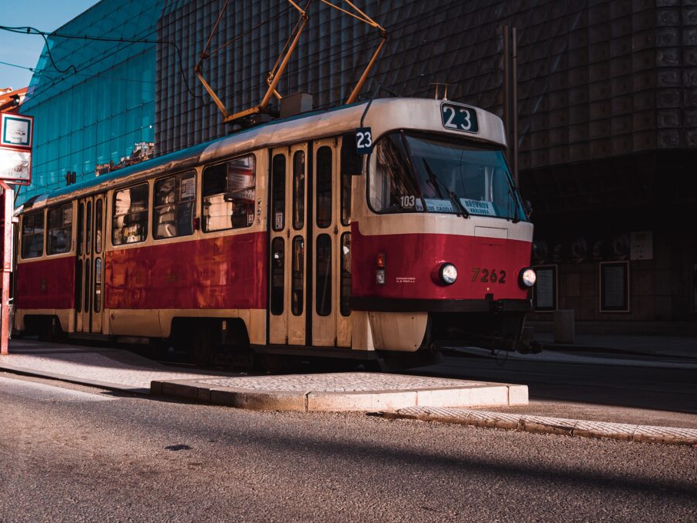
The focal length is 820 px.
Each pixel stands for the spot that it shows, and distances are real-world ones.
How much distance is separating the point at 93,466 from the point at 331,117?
5986mm

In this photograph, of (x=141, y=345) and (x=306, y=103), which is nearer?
(x=306, y=103)

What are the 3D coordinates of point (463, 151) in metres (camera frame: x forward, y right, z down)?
(9.98, 1.38, -1.33)

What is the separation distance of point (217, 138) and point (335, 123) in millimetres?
2943

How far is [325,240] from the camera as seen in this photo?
987cm

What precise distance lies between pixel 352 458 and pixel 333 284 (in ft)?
15.0

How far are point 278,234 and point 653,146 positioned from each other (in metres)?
20.6

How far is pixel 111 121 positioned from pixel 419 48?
26.9 meters

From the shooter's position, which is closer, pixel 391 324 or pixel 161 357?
pixel 391 324

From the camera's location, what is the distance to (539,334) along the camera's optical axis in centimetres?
2968

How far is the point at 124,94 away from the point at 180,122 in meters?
4.27

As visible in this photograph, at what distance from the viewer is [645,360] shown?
17.0 m

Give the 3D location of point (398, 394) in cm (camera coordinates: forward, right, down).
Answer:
(737, 44, 119)

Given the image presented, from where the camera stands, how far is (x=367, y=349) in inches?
370

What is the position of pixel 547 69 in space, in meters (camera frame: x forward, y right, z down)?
(31.51, 7.51, -7.25)

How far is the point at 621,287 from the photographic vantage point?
3051 centimetres

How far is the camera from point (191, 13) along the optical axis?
180 ft

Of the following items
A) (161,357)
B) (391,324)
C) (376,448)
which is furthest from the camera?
(161,357)

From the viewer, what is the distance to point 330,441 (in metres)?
5.86

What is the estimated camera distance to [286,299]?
10.2 m

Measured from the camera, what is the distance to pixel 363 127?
9.56 meters

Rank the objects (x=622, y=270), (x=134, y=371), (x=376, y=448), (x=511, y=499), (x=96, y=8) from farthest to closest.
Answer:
(x=96, y=8), (x=622, y=270), (x=134, y=371), (x=376, y=448), (x=511, y=499)

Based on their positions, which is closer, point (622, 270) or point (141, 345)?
point (141, 345)
